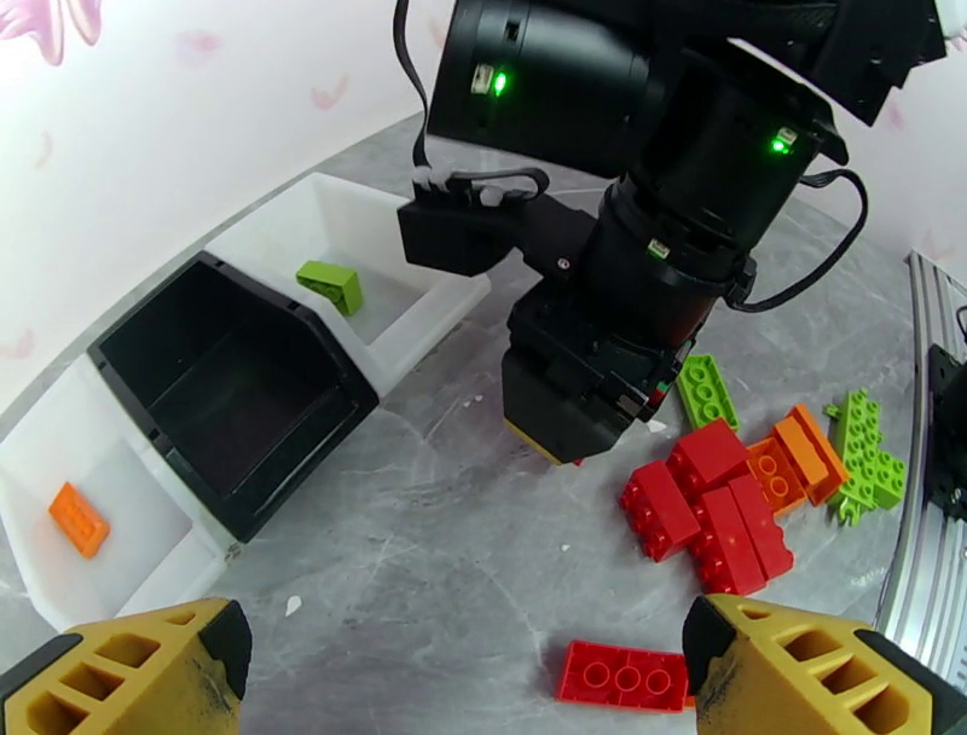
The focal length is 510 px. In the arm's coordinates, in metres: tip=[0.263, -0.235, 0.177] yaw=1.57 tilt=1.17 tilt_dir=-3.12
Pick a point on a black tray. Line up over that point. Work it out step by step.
Black tray: at (290, 334)
Going straight down, the gripper lands at: (488, 692)
Error right in the picture ~ -0.117 m
Error up in the picture ~ 0.196 m
Picture right, in the arm's axes = (cos(yaw), sin(yaw)) = (cos(1.57), sin(1.57)) = (0.001, 1.000)
Picture up, in the arm's axes = (-sin(yaw), cos(yaw)) = (-1.000, 0.001)
Move = error right * picture right + error up * picture up = -0.117 * (0.001, 1.000) + 0.196 * (-1.000, 0.001) = (-0.196, -0.117) m
Target = tip + move = (0.263, -0.235) + (-0.196, -0.117) = (0.067, -0.352) m
Length of the move = sqrt((-0.196)**2 + (-0.117)**2) = 0.228 m
Lined up to begin with (within 0.02 m)? 0.228 >= 0.02, so no
